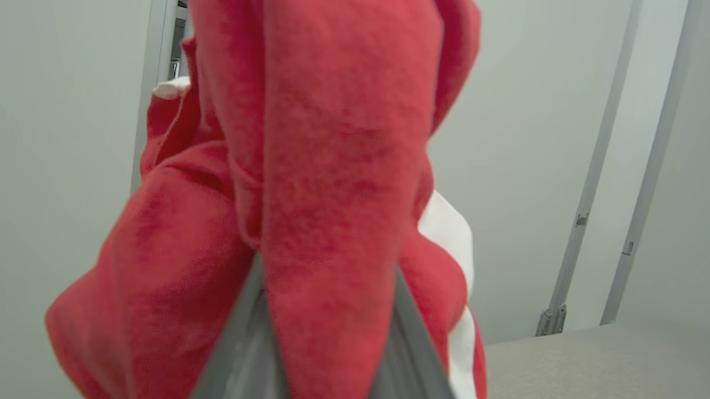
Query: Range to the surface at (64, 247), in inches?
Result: Estimated at 19.6 inches.
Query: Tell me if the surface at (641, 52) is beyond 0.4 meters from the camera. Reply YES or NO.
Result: YES
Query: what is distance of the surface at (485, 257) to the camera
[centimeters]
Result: Close to 100.3 centimeters.
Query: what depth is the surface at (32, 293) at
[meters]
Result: Somewhere near 0.491 meters.
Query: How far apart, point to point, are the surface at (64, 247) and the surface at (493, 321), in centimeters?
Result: roughly 100.9 centimeters
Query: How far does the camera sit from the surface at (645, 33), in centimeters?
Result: It's 106.4 centimeters away.
